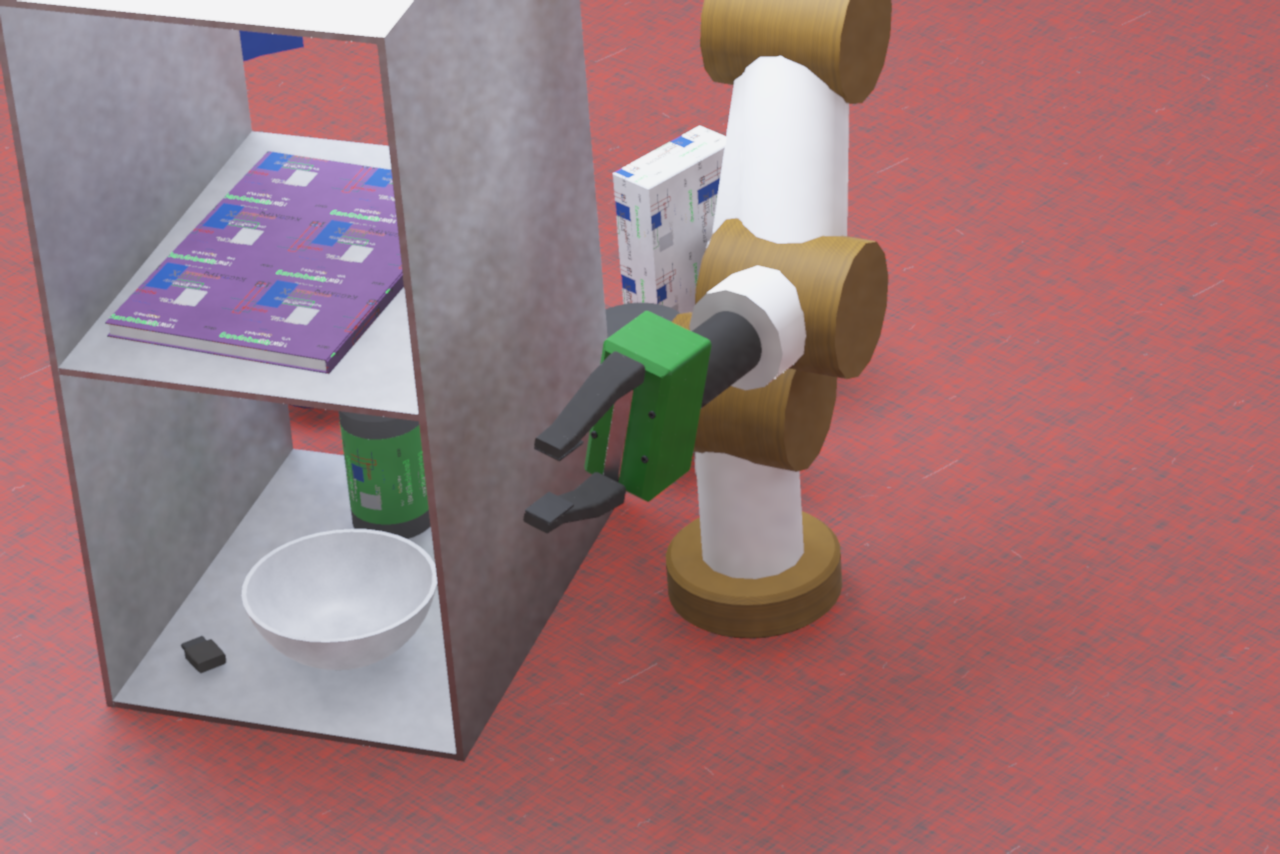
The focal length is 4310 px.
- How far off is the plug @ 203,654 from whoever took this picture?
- About 2.95 metres.
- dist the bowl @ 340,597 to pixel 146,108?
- Around 0.37 metres, point to point.
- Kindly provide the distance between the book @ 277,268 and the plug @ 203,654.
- 0.28 metres or so.
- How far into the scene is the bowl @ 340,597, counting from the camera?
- I'd estimate 2.99 metres.
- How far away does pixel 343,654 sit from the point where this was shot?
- It's 2.89 metres away.
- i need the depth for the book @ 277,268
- Its depth is about 2.85 metres.
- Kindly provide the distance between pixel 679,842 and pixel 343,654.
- Just about 0.28 metres.
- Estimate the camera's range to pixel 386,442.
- About 3.02 metres from the camera.
